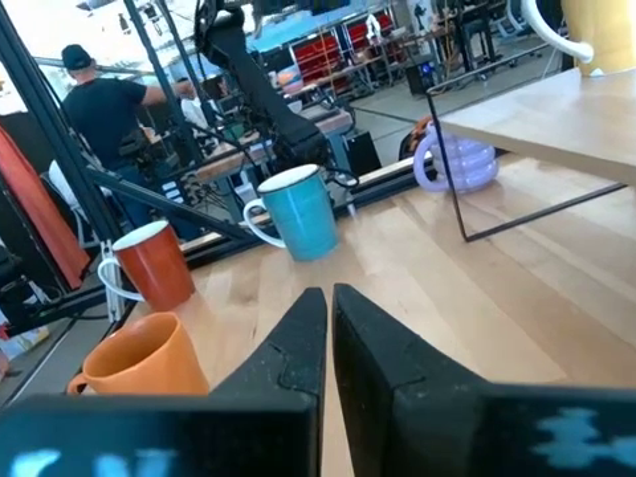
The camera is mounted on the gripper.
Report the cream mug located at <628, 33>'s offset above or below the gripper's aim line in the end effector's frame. up by 0.093 m
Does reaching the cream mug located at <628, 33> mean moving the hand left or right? right
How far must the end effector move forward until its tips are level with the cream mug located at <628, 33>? 0.299 m
